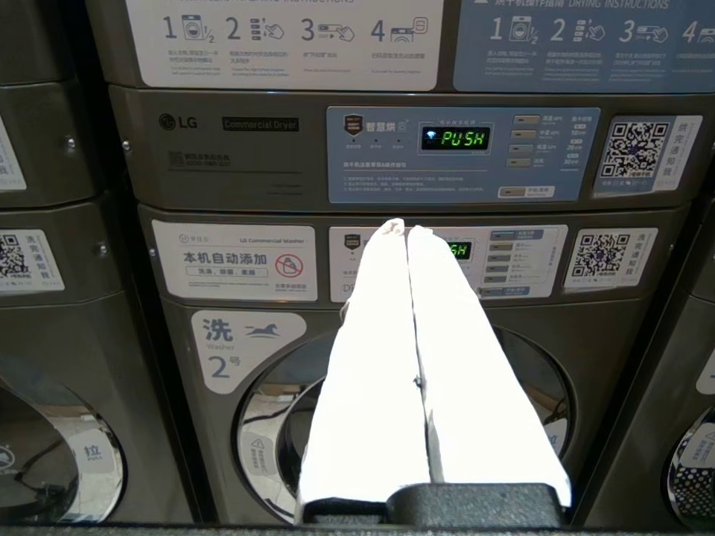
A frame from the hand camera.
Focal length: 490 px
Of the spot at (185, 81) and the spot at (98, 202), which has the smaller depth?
spot at (185, 81)
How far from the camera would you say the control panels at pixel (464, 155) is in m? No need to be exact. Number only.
0.51
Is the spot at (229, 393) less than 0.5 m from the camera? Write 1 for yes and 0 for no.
0
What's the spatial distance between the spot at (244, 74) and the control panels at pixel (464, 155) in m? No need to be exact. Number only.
0.23
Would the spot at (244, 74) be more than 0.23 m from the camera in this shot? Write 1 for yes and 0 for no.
1
